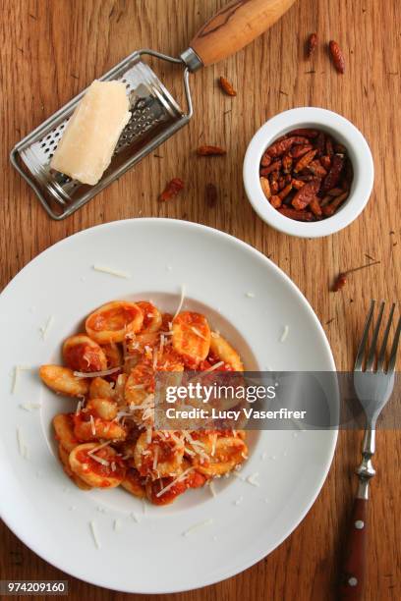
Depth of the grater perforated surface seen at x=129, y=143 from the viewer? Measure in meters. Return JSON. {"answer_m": 0.698}
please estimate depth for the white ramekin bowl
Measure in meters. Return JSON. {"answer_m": 0.668}
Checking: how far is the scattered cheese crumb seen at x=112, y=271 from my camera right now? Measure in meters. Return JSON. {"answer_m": 0.669}
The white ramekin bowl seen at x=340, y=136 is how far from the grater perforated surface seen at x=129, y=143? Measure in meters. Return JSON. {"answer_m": 0.148}
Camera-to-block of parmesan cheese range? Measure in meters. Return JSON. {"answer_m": 0.655}
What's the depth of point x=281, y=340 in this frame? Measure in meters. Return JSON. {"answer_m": 0.670}
